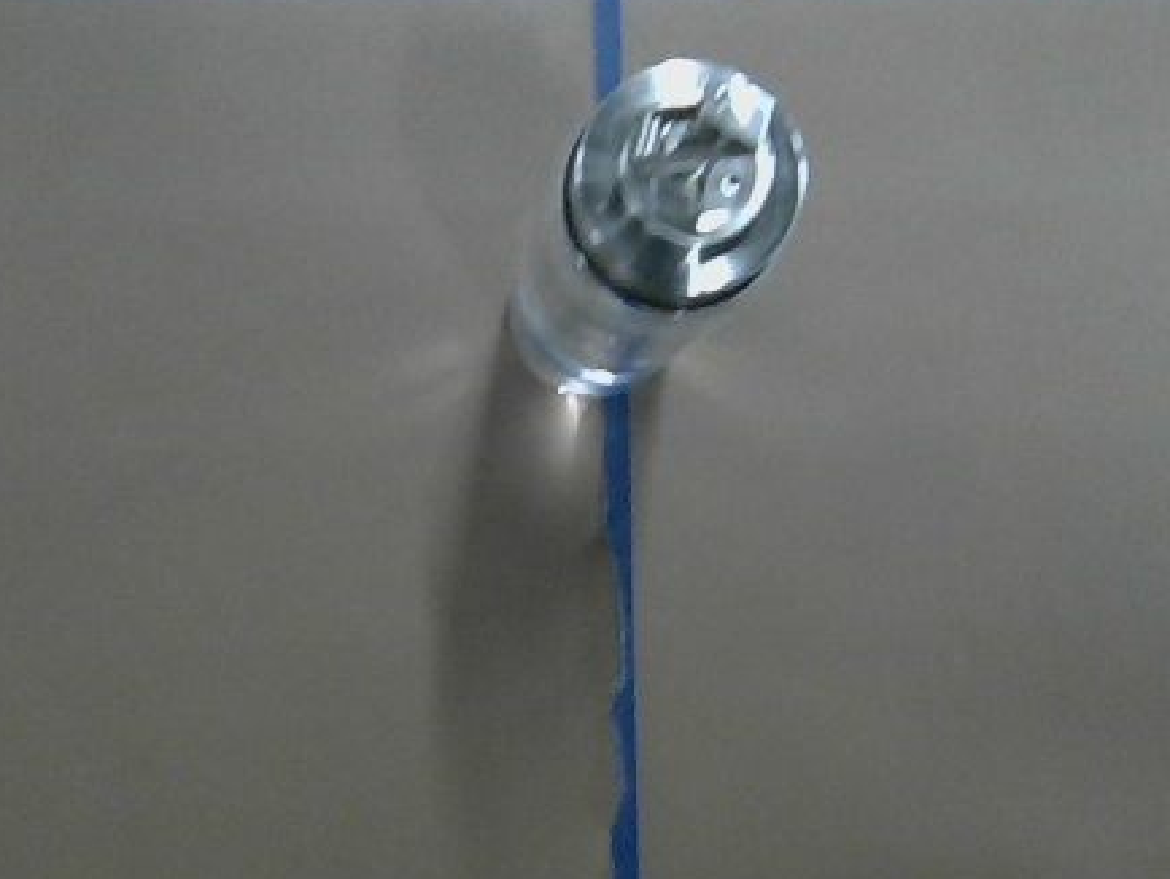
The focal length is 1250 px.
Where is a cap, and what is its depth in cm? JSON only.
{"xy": [683, 190], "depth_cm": 28.2}
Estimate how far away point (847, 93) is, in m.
0.447
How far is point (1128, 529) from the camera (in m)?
0.450
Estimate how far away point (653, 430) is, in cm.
43.8
